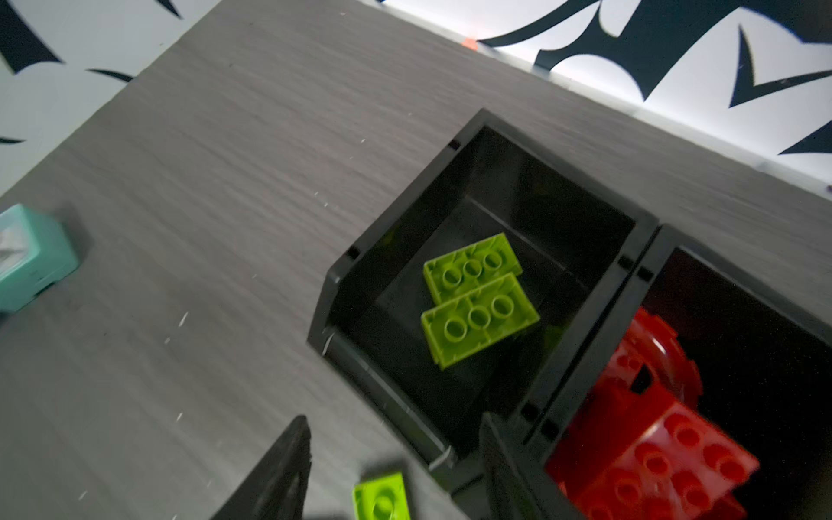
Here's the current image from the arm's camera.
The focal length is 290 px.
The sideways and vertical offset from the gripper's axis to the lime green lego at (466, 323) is 4.3 cm right and 2.3 cm down.
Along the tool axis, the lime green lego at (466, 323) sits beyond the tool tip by 8.0 cm.
